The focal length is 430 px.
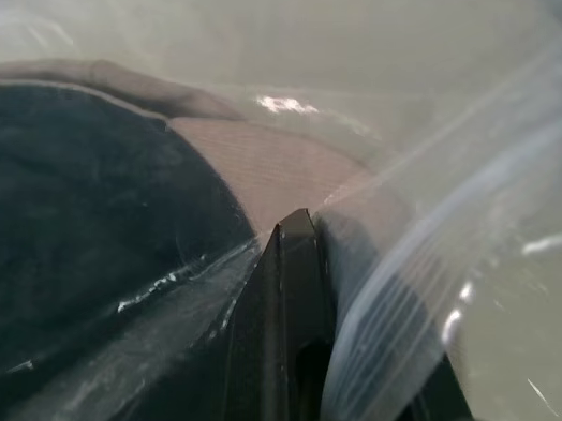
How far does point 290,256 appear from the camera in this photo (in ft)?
0.244

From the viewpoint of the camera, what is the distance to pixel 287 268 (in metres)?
0.072

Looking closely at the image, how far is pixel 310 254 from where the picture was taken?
0.248ft

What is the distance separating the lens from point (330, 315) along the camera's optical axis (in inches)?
2.71

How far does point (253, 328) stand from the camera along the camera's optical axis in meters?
0.065

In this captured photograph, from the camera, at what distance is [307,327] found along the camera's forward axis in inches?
2.57

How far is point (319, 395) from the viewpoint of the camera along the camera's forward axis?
2.45 inches

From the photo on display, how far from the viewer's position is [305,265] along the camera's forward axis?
0.240 ft

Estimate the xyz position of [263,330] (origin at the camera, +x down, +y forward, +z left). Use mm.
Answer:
(18, 64, 3)

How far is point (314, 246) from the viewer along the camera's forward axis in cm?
7.7
